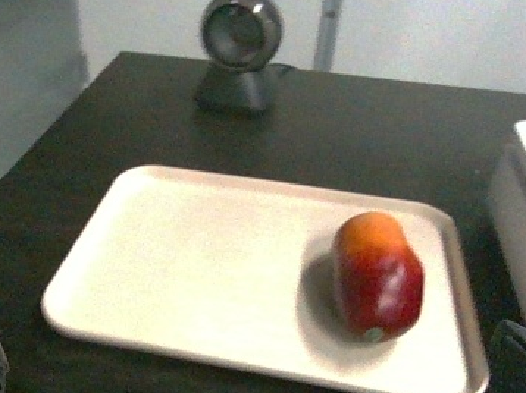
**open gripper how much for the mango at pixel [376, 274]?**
approximately 5.9 centimeters

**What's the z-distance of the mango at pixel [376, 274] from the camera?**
approximately 38.5 centimeters

